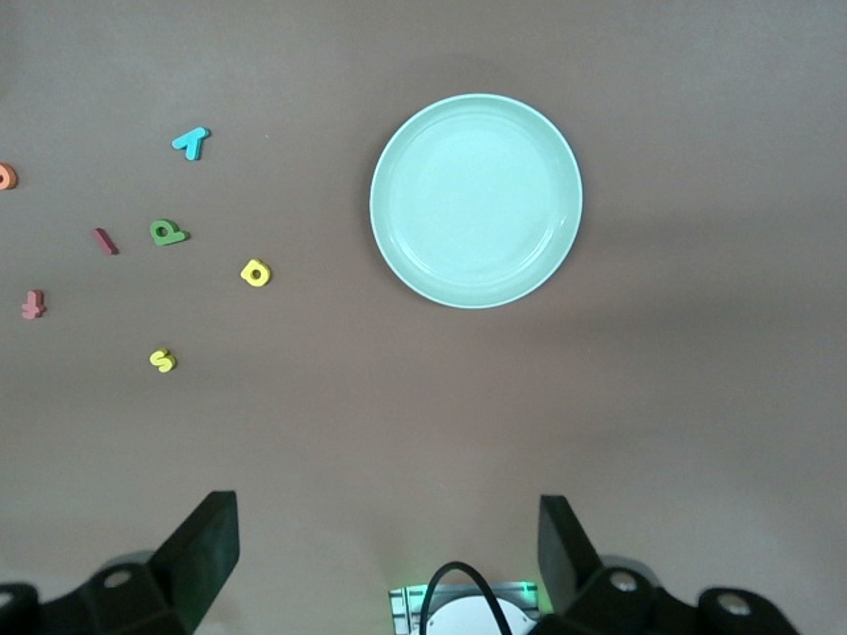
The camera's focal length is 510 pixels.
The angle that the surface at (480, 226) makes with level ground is 1°.
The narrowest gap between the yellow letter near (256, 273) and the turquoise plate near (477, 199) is 12 cm.
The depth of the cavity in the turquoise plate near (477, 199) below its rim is 2 cm.
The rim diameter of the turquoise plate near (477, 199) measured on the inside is 19 cm.
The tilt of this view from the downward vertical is 20°.
